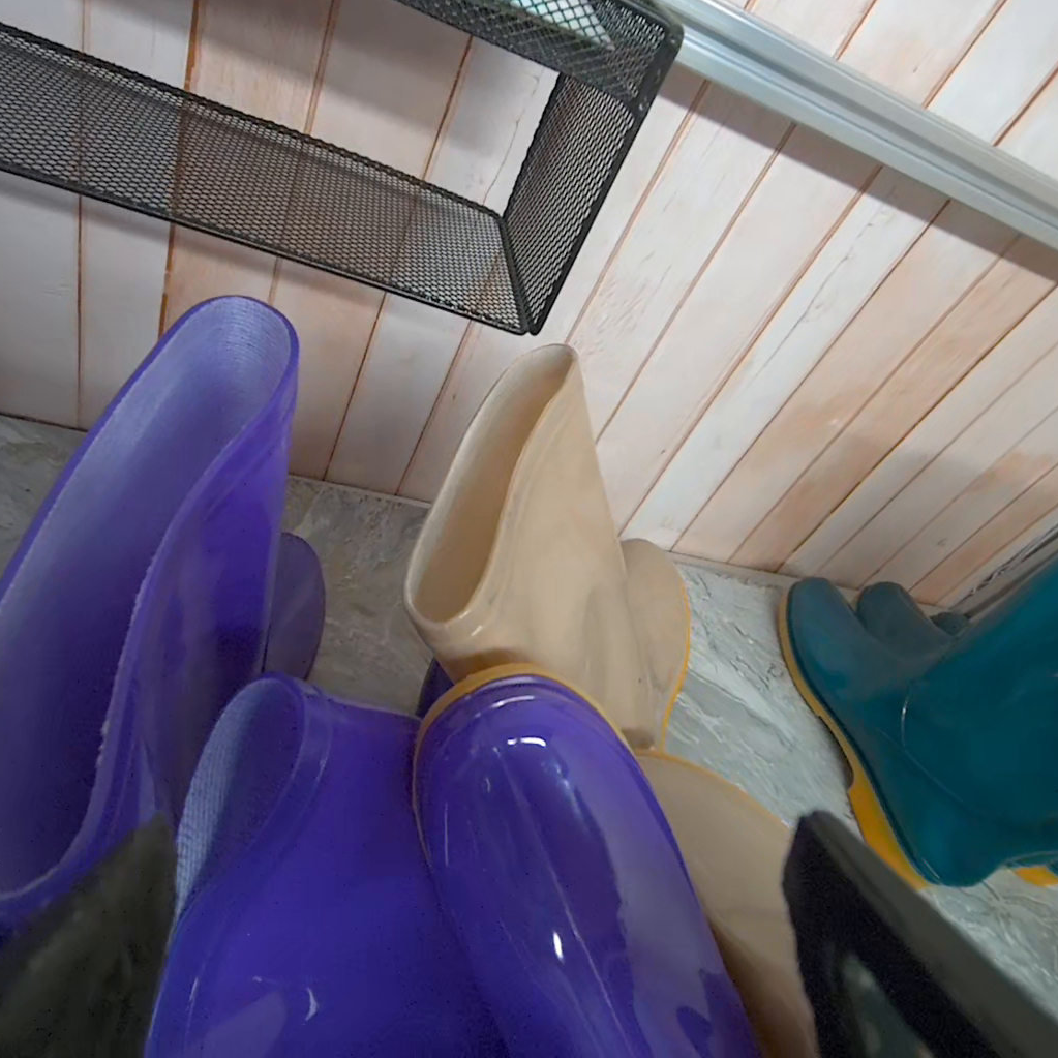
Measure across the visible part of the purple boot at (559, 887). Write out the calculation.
True size ≈ 7.9 cm
Edges: (457, 930), (673, 841)
Size in the image = √((673 - 457)² + (930 - 841)²) = 234 px
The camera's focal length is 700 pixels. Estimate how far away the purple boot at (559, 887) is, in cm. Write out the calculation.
Distance = focal length × true size / size in the image = 700 × 7.9 / 234 = 23.6 cm
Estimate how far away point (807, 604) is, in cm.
62.6
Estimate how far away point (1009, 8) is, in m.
0.398
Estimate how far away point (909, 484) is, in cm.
66.1
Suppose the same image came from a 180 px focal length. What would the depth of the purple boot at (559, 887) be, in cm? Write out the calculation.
Distance = focal length × true size / size in the image = 180 × 7.9 / 234 = 6.1 cm
